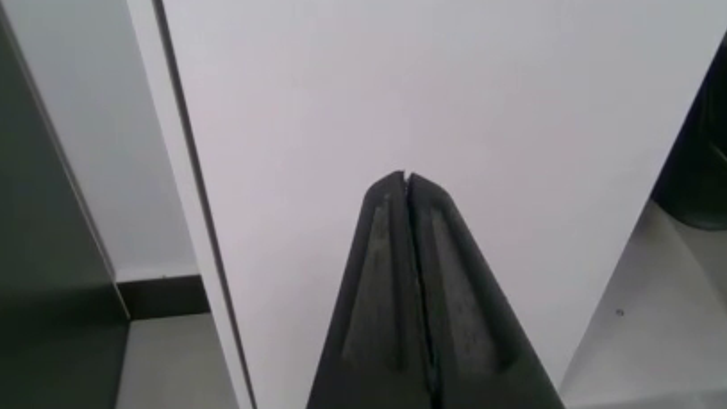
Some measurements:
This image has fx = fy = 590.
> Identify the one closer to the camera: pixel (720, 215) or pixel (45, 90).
The closer one is pixel (720, 215).
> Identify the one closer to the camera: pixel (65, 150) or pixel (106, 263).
The closer one is pixel (65, 150).
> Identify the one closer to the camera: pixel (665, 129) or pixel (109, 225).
The closer one is pixel (665, 129).
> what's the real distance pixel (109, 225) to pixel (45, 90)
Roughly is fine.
Looks like 18 cm.
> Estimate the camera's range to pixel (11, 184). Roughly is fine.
Roughly 50 cm from the viewpoint.
